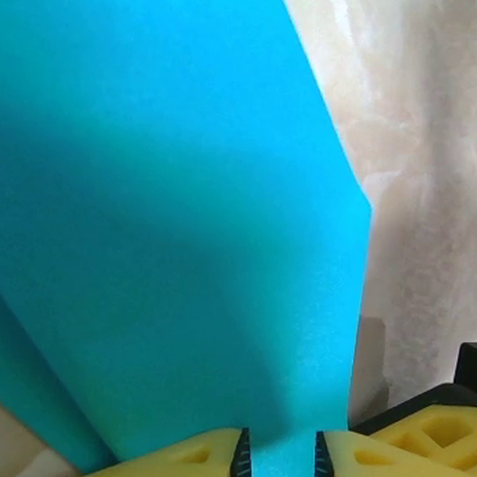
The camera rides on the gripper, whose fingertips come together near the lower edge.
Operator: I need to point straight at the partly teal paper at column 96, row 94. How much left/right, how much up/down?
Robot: left 2.3 cm, up 6.1 cm
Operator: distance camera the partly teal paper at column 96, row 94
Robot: 6.6 cm
